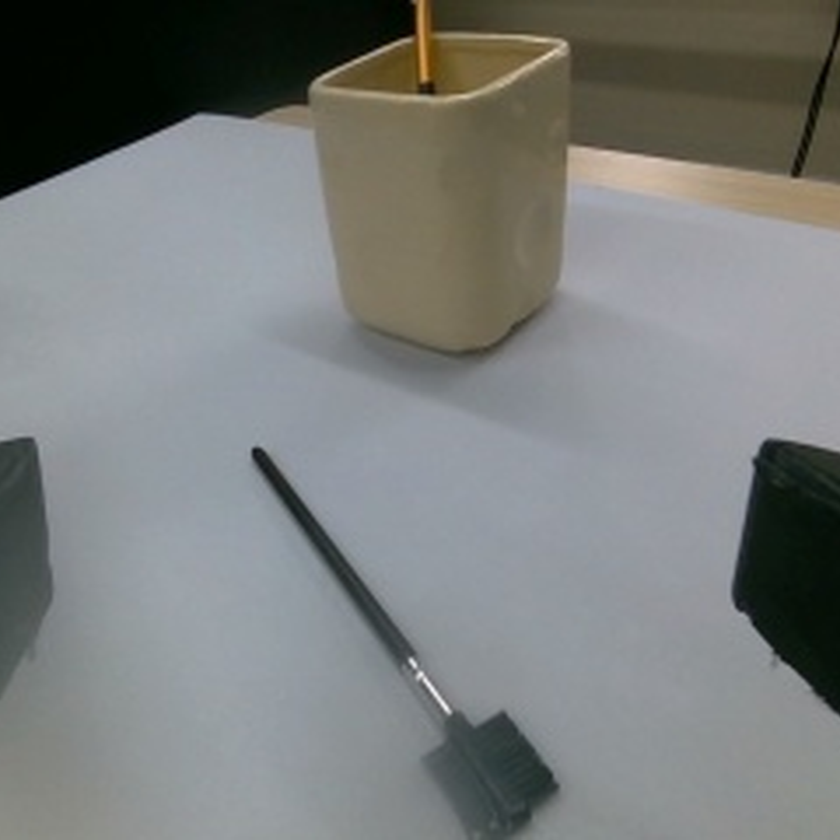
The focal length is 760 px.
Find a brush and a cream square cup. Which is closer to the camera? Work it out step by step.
Brush: pixel (488, 771), depth ≈ 18.4 cm
Cream square cup: pixel (442, 166), depth ≈ 26.9 cm
Comparison: 18.4 < 26.9
Closer: brush
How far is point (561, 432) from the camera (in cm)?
28.0
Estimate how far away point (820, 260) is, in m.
0.343
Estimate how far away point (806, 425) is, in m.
0.264
